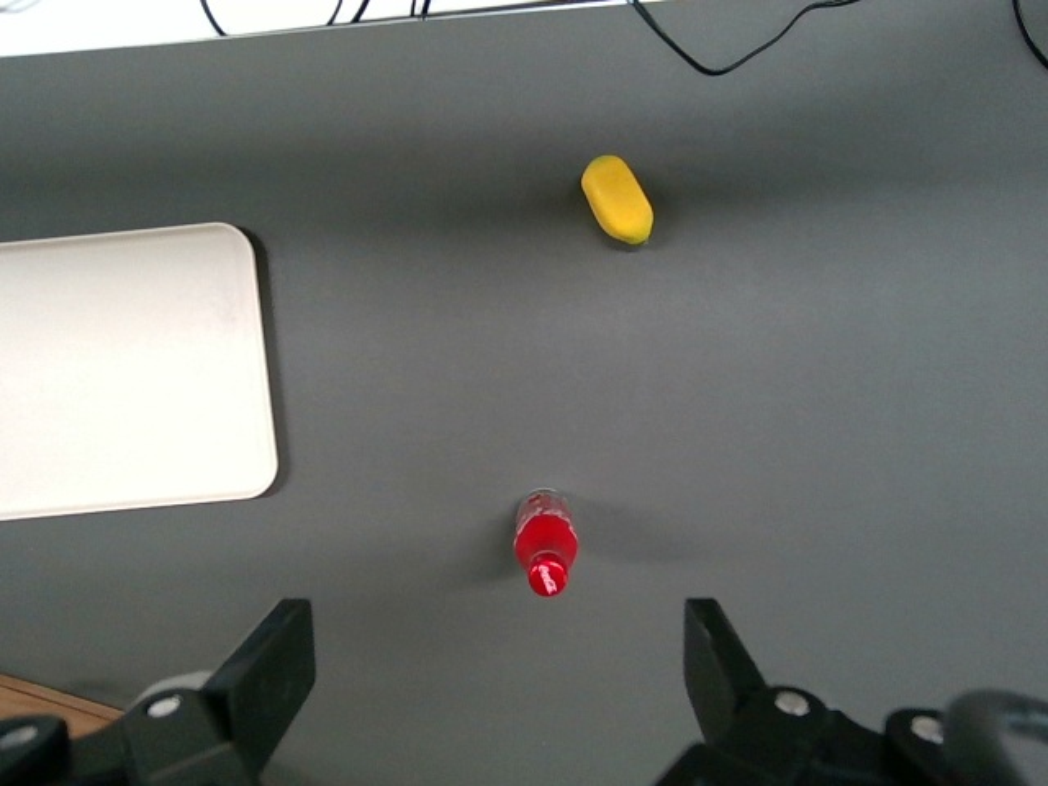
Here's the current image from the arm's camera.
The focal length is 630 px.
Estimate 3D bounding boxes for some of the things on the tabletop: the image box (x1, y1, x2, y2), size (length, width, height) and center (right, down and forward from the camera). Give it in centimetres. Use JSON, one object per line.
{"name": "red bottle", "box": [514, 490, 578, 598], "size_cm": [4.4, 4.2, 18.8], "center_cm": [1.8, 11.4, 52.6]}

